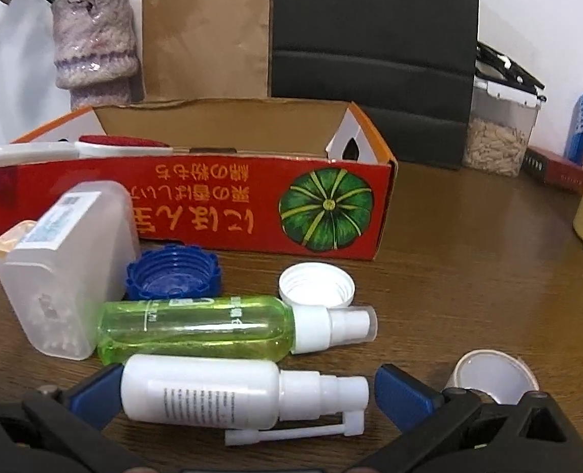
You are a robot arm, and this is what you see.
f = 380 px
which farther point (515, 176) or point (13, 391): point (515, 176)
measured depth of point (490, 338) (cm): 19.6
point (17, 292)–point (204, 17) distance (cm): 45.6
